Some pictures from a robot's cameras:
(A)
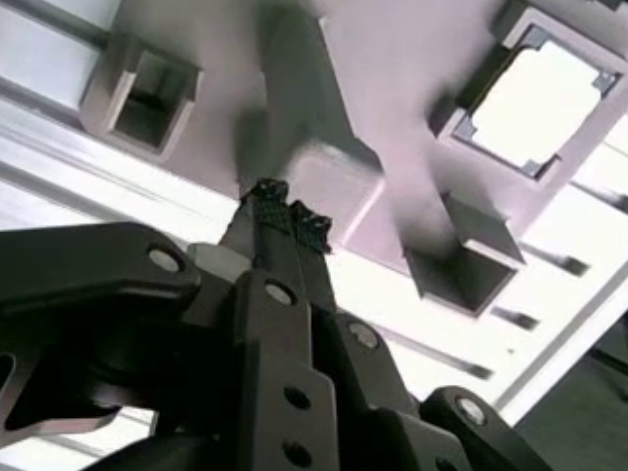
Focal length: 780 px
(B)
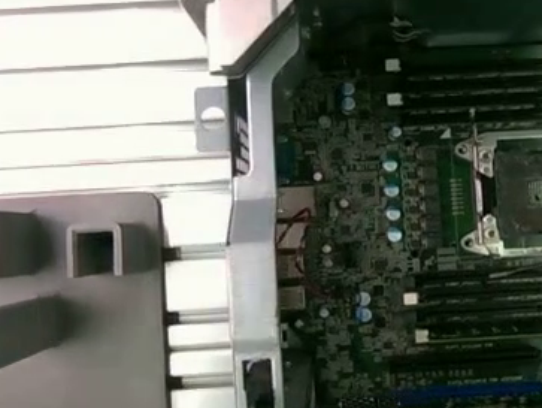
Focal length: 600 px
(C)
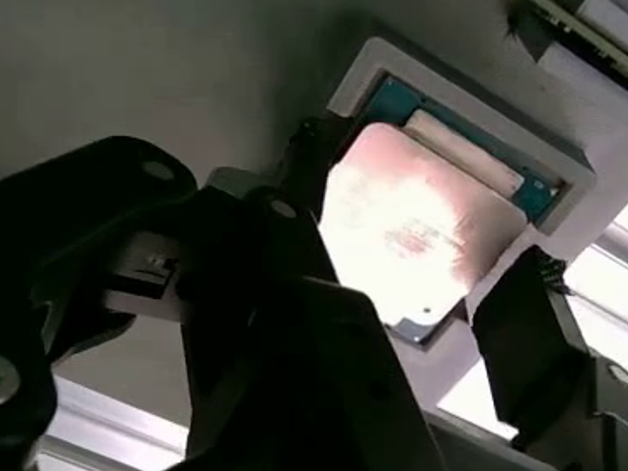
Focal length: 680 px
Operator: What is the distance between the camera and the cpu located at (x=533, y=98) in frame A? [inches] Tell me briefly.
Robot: Its depth is about 13.5 inches.
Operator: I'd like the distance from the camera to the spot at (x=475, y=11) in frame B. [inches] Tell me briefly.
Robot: Somewhere near 11.3 inches.
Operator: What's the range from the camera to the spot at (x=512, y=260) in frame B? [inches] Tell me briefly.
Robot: 13.4 inches or so.
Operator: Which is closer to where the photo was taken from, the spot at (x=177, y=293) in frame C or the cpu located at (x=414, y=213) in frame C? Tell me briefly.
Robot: The spot at (x=177, y=293) in frame C, I think.
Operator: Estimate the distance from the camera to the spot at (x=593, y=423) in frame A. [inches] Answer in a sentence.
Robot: The spot at (x=593, y=423) in frame A sits about 65.0 inches away.
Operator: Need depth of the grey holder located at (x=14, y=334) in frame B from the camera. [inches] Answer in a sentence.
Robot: The grey holder located at (x=14, y=334) in frame B sits about 12.9 inches away.
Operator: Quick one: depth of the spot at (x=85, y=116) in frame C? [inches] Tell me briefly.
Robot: It's 6.2 inches away.
